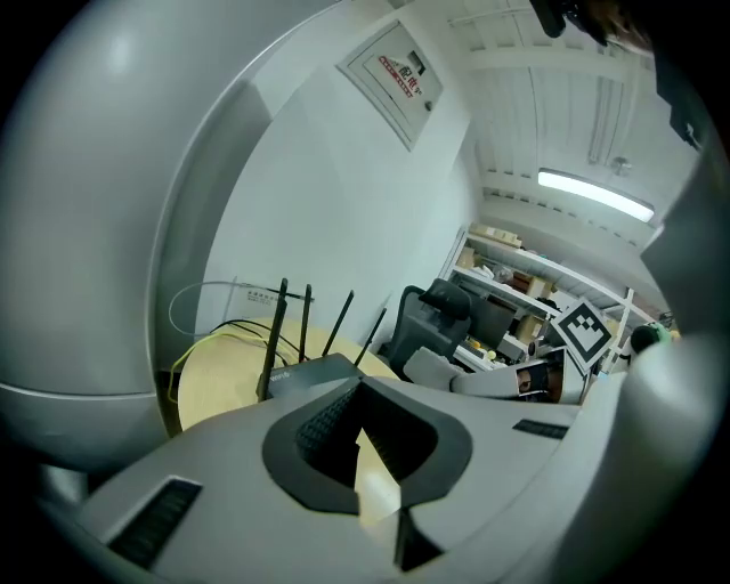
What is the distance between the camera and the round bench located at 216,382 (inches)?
9.2 in

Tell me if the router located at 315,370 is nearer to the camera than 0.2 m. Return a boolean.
false

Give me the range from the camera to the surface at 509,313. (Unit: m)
1.306 m

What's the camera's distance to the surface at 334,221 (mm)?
623 mm

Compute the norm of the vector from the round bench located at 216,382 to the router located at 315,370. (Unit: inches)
8.1 in

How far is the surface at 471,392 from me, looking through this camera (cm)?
15.7 cm

